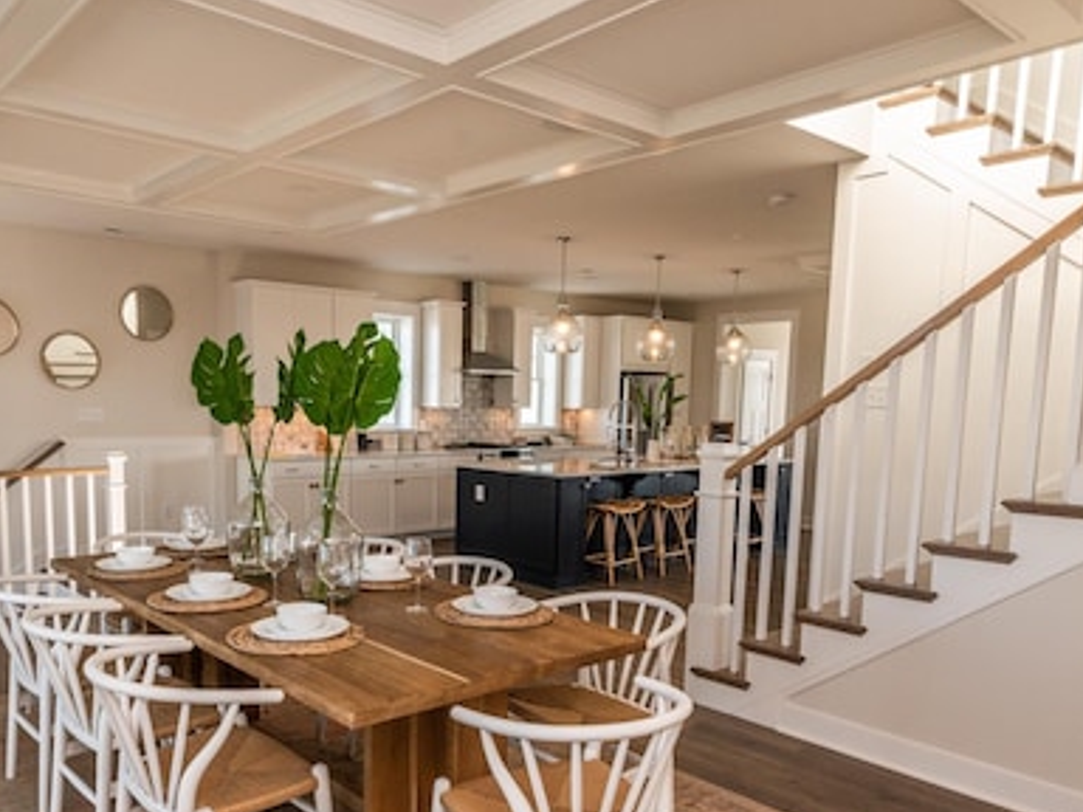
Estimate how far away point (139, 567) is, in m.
3.30
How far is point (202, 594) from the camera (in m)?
2.81
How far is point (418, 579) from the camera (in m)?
2.92
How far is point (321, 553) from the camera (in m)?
2.83
